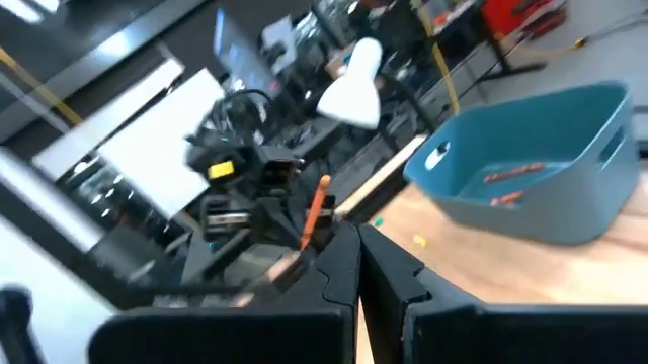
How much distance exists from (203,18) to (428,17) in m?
2.150

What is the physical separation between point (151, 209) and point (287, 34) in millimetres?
2256

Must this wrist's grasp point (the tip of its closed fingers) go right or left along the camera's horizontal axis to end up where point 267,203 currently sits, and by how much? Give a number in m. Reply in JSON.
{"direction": "left", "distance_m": 0.087}

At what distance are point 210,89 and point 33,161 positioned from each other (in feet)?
5.672

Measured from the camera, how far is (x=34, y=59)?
2815 millimetres

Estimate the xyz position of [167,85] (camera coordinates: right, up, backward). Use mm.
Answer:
(-1588, 953, -3188)

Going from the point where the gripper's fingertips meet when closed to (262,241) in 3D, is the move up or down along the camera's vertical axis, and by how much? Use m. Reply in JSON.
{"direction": "down", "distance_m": 0.054}

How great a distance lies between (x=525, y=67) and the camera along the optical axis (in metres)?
2.976

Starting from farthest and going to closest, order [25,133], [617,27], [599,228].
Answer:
1. [25,133]
2. [617,27]
3. [599,228]

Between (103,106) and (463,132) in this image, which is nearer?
(463,132)

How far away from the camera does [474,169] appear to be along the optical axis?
0.604 metres

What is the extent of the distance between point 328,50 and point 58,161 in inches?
112.71

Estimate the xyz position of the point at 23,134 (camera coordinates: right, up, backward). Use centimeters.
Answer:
(-277.6, 43.3, -294.1)

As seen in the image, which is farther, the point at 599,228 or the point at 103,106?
the point at 103,106

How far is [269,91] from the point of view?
1.200 metres

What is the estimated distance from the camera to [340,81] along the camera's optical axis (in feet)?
2.136

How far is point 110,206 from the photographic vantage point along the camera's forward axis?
3.262 metres

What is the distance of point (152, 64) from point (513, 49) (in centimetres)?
373.5

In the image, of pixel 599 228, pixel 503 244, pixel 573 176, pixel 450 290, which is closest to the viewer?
pixel 450 290

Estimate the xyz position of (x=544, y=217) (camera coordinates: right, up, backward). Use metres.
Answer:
(0.242, -0.040, -0.368)

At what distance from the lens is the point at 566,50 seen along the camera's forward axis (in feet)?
9.118

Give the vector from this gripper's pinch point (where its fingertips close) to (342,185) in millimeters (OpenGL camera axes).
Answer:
(129, -13, -3451)

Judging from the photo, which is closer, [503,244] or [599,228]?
[599,228]

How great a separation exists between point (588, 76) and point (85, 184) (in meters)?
4.359

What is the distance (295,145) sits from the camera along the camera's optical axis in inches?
48.66

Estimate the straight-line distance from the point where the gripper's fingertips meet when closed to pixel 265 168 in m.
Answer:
0.324

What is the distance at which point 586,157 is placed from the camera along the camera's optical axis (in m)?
0.321
